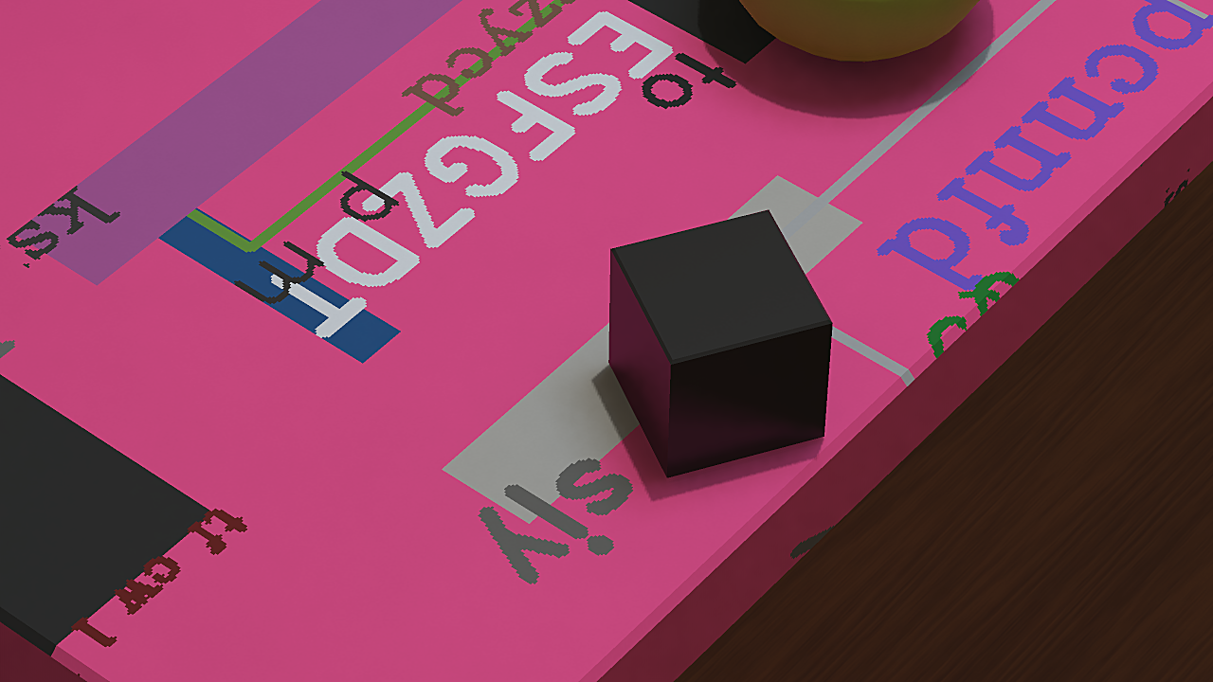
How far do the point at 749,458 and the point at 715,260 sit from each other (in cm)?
4.6

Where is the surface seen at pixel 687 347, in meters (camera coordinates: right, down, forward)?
(0.018, 0.001, 0.875)

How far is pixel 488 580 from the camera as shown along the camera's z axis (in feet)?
2.88

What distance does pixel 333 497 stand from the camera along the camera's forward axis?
2.935 feet

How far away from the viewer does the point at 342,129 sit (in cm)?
97.8

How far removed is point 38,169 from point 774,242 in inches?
7.42

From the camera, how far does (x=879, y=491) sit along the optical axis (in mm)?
1730

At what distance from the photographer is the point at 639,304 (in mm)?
885

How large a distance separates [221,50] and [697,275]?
168mm

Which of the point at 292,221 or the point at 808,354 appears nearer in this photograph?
the point at 808,354

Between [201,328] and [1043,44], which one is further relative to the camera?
[1043,44]

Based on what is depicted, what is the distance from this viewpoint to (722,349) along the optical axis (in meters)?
0.88

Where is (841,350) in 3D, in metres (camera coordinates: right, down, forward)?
(0.054, 0.002, 0.928)

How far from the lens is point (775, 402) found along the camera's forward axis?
894mm

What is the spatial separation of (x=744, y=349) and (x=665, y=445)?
0.103 ft

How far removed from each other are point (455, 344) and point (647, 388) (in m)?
0.06

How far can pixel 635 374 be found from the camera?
2.963ft

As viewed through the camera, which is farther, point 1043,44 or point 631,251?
point 1043,44

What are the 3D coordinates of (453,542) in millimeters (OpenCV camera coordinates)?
(-34, 44, 886)

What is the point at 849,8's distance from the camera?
95.9 cm

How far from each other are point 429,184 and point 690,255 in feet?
0.31
